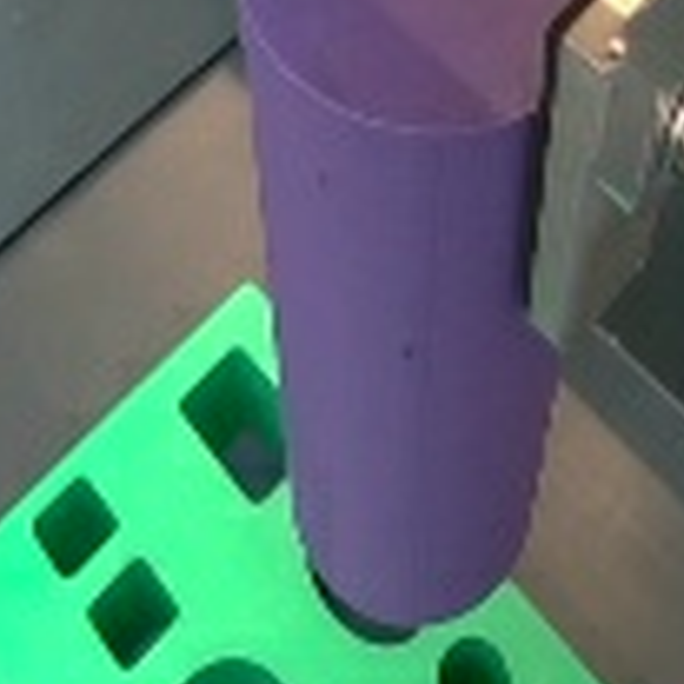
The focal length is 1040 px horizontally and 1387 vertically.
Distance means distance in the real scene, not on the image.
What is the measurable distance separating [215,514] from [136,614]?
4.9cm

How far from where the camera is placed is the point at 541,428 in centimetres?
16.8

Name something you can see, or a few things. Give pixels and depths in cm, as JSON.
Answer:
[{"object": "cylinder", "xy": [401, 175], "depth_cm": 12.1}]

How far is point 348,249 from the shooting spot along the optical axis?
132 millimetres

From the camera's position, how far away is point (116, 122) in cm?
57.3

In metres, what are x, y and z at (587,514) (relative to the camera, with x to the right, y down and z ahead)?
(0.112, 0.059, 0.467)

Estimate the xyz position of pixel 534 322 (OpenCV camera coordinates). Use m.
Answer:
(0.026, -0.002, 0.137)

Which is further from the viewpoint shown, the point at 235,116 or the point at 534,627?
the point at 235,116

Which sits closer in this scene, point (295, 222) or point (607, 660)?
point (295, 222)

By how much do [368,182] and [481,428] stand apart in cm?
4.3

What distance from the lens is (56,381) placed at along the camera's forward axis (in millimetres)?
508

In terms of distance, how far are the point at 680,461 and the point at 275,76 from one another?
39.7cm

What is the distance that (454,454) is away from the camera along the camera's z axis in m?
0.157

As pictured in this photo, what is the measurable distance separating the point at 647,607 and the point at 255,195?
255mm

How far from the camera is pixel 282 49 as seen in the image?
122 mm

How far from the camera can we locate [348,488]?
0.166m

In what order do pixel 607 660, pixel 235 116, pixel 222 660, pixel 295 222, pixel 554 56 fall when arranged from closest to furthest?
pixel 554 56
pixel 295 222
pixel 222 660
pixel 607 660
pixel 235 116

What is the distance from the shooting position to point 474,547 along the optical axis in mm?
176
